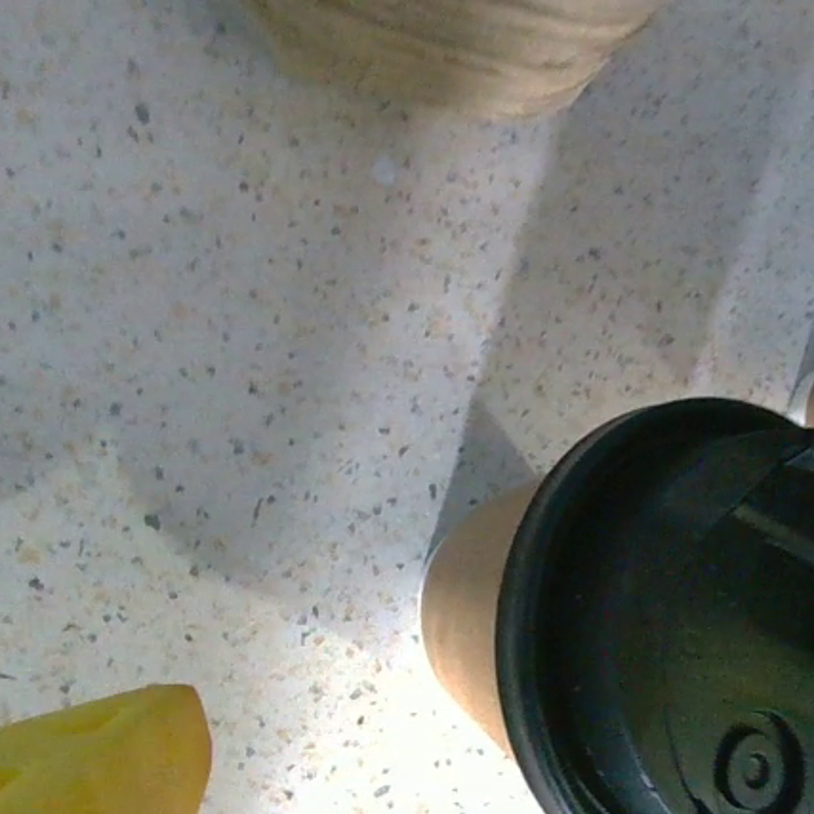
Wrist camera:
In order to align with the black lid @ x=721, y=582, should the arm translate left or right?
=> right
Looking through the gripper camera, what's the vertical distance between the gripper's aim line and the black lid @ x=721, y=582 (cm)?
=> 0.1 cm up
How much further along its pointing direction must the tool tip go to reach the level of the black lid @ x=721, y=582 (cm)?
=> 3.0 cm
